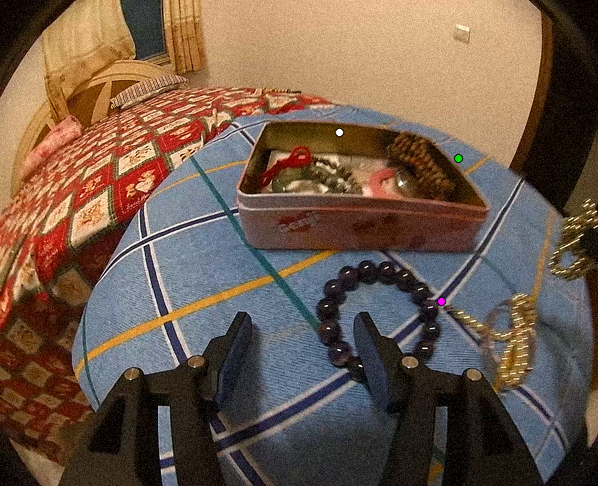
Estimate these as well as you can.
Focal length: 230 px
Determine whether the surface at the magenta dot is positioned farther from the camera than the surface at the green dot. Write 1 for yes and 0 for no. 0
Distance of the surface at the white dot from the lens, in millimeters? 232mm
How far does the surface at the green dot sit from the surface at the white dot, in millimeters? 206mm
